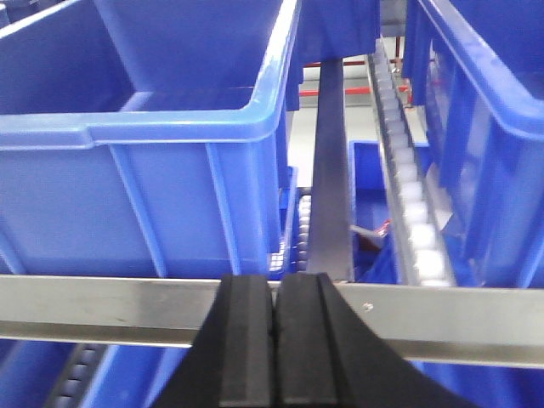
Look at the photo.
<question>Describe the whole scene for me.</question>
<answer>Blue plastic bins sit on a metal frame made of silver-coloured rails. Narrow strips run away from the camera between the bins, and more blue surfaces show through the gaps below. Dark gripper fingers reach up from the bottom edge of the photo.</answer>
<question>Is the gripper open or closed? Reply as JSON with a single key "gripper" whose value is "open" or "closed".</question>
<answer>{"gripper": "closed"}</answer>
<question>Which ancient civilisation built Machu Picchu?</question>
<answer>Machu Picchu was built by the Inca.</answer>
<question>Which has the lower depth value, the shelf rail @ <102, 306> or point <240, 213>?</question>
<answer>Point <240, 213>.</answer>
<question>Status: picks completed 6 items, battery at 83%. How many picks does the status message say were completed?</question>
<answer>The status message says 6 items were picked.</answer>
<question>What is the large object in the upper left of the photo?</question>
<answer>It is a blue plastic bin with a thick rim.</answer>
